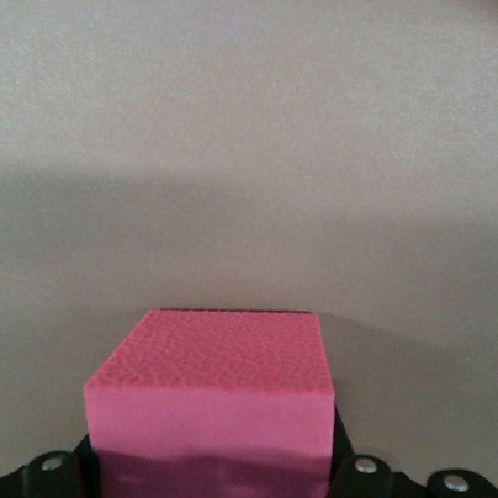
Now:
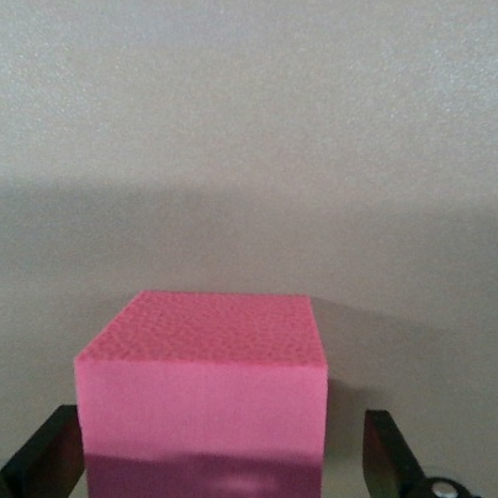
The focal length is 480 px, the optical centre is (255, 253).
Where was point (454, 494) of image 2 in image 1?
on the gripper
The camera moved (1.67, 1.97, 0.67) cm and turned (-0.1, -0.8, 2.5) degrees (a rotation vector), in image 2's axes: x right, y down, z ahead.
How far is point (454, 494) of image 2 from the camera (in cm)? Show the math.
Same point in image 1: it moves with the camera, so can't triangulate
Estimated depth ≈ 10.3 cm
